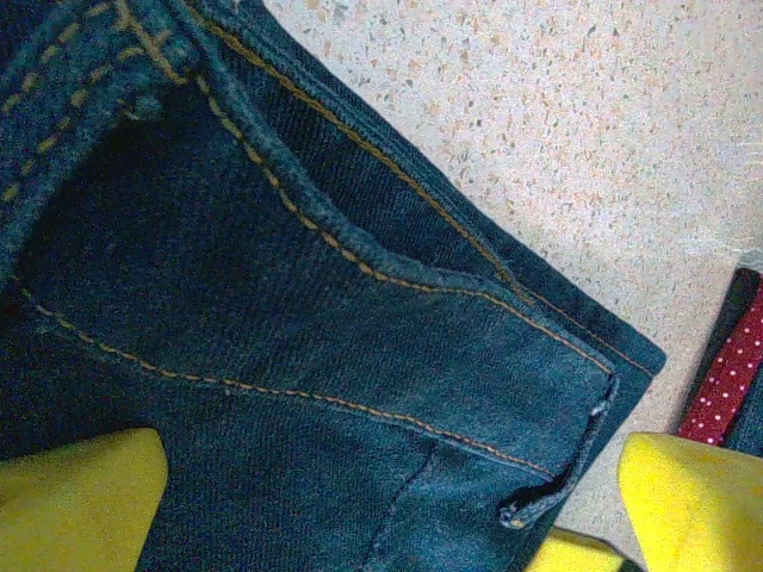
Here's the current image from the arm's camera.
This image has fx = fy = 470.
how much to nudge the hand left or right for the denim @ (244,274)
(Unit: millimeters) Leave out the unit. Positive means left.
32
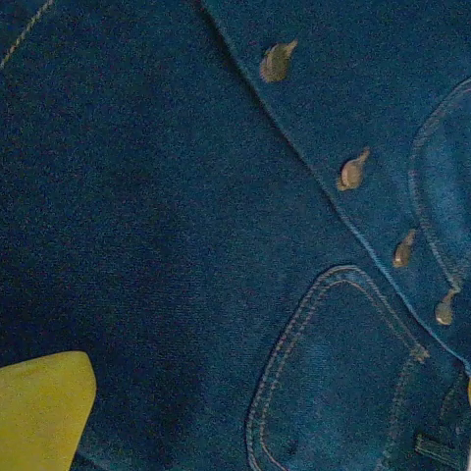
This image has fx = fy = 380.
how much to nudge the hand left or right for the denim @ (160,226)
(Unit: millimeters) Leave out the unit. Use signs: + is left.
51
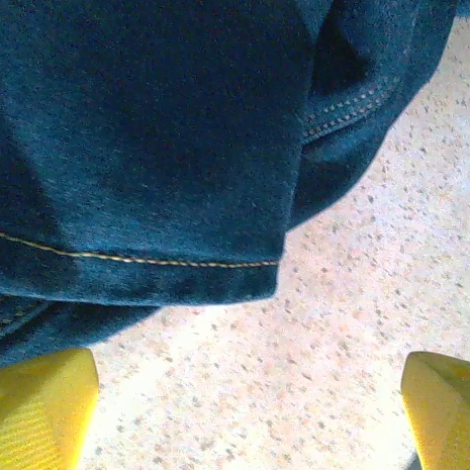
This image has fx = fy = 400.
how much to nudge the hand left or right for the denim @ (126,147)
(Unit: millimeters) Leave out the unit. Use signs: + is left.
31
